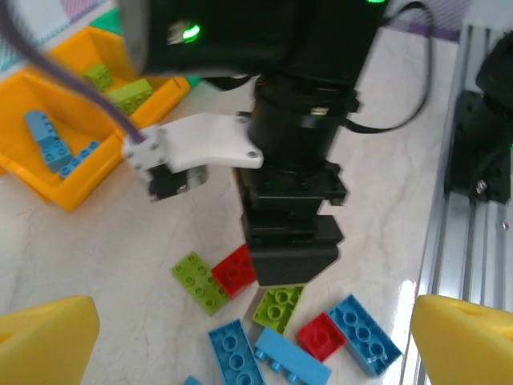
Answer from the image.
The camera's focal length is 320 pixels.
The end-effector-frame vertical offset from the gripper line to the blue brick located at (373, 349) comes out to 17.1cm down.
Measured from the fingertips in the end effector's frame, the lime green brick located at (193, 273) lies 6.0cm left, 14.3cm down and 18.7cm forward.
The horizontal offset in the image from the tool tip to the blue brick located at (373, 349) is 10.6cm right.
